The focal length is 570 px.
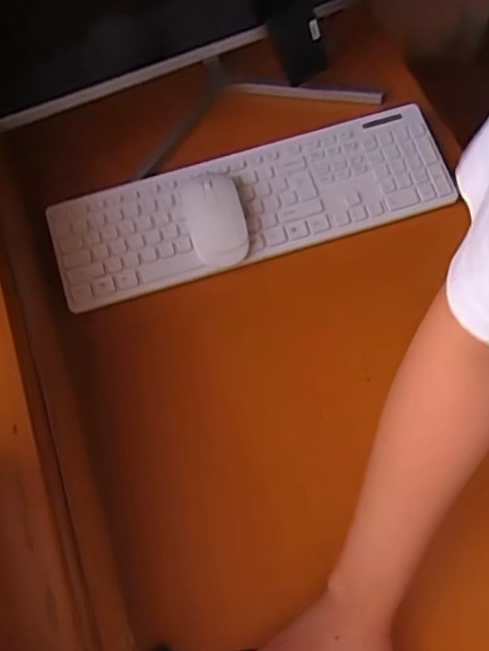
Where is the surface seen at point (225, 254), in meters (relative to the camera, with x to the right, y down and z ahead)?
(-0.019, -0.072, 0.597)

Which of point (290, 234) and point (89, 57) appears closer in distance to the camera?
point (290, 234)

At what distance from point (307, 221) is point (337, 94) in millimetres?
189

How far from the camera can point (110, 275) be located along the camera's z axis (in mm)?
609

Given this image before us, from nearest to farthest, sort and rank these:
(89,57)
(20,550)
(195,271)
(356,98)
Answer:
(20,550) < (195,271) < (356,98) < (89,57)

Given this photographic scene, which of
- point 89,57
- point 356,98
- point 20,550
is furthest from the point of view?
point 89,57

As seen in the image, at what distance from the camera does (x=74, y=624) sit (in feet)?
1.195

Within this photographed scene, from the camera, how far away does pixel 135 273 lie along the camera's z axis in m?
0.612

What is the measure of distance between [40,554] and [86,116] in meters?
0.466

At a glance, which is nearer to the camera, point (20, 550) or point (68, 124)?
point (20, 550)

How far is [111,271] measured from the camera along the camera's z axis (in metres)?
0.612

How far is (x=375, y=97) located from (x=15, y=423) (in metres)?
0.549

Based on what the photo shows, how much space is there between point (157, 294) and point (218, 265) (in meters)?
0.073

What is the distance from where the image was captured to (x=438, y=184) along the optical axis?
2.083 ft

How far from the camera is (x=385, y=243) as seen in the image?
2.078ft

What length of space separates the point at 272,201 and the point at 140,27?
323 mm

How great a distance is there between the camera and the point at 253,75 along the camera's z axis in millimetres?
740

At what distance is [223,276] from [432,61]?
810mm

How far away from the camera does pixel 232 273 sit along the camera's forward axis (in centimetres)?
62.1

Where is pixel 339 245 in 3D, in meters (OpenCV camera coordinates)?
(0.104, -0.085, 0.628)

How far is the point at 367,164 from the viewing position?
646 millimetres

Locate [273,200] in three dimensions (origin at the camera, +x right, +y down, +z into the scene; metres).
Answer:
(0.032, -0.134, 0.636)

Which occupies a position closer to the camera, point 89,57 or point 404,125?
point 404,125
